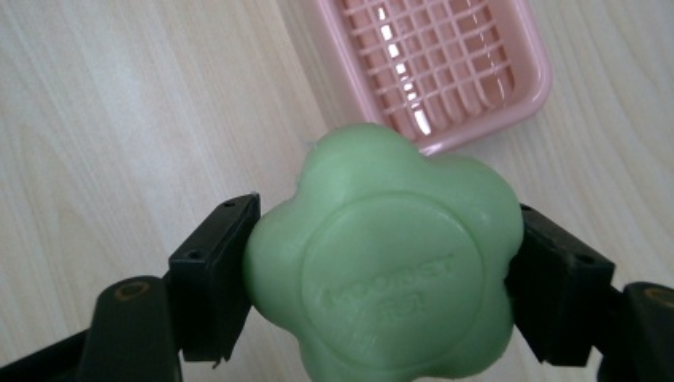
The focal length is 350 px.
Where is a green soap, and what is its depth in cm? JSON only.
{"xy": [380, 253], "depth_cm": 6.8}
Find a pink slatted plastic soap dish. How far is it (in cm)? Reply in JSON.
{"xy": [439, 67], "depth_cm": 16.5}
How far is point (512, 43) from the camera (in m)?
0.15
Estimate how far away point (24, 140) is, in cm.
16.4
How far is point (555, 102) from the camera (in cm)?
17.8
